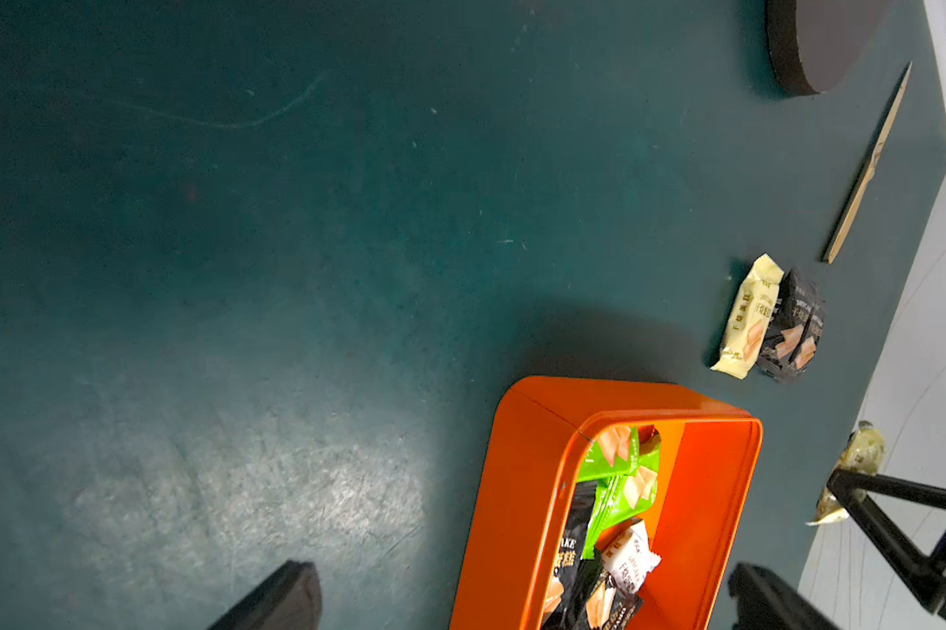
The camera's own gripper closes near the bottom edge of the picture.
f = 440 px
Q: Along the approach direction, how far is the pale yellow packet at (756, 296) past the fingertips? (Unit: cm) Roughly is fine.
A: 25 cm
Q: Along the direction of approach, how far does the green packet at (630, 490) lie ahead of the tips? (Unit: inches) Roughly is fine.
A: 6 in
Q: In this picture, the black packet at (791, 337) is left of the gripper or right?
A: right
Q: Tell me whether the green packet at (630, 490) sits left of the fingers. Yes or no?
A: no
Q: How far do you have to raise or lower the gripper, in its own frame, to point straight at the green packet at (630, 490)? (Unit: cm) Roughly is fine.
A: 12 cm down
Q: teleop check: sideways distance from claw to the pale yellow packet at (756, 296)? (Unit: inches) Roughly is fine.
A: 7 in to the right
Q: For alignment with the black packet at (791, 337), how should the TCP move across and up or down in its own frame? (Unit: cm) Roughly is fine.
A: 22 cm to the right, 7 cm down
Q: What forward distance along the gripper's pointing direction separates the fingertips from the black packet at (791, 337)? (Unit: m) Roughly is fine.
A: 0.27 m
